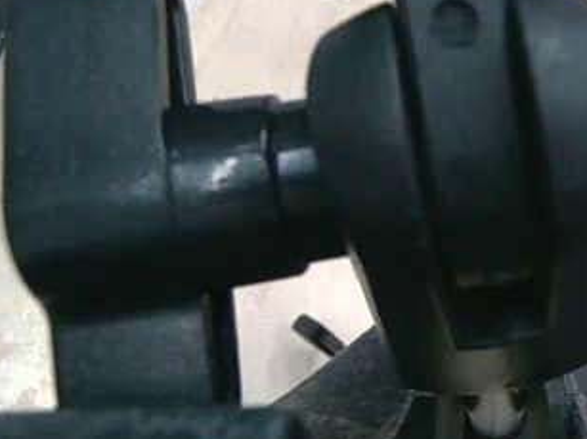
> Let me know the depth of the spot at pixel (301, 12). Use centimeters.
Maybe 43.9 centimeters.
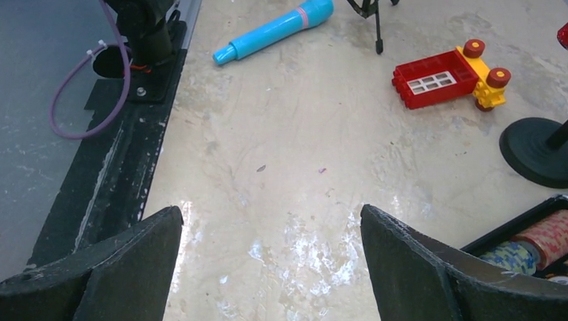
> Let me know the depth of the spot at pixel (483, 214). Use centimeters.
Maybe 42.3 centimeters.
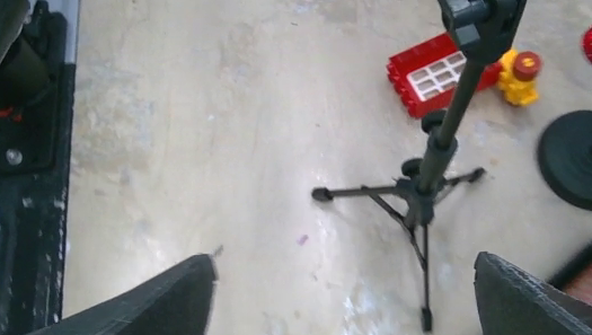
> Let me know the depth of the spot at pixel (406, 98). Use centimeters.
Maybe 50.2 centimeters.
